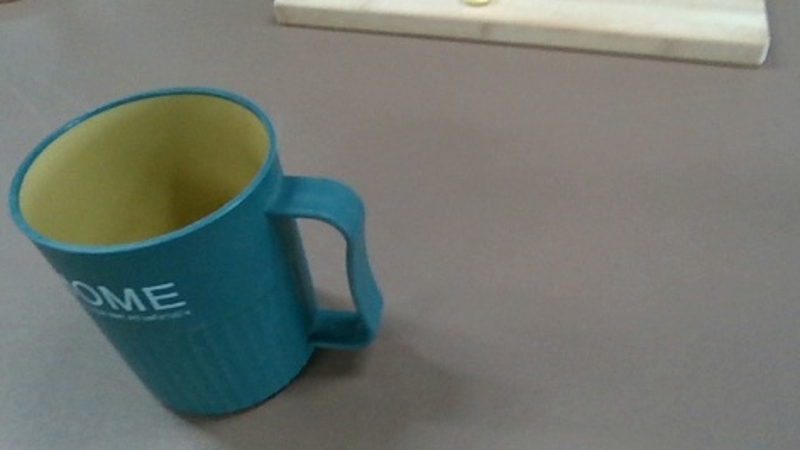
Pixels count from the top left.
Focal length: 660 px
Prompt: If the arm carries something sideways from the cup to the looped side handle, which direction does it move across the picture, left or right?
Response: right

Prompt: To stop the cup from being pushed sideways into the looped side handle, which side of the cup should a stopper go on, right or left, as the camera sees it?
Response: right

